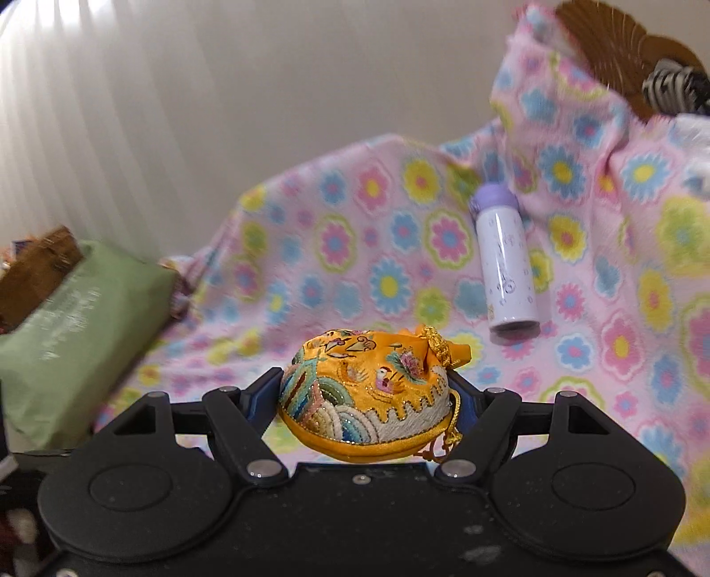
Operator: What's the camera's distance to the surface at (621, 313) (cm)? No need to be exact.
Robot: about 26 centimeters
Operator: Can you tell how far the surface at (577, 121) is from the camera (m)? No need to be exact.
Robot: about 0.30 meters
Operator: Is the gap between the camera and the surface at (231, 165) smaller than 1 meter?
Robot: yes
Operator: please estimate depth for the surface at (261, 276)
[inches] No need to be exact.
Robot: about 21 inches
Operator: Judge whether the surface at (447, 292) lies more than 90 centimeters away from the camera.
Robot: no
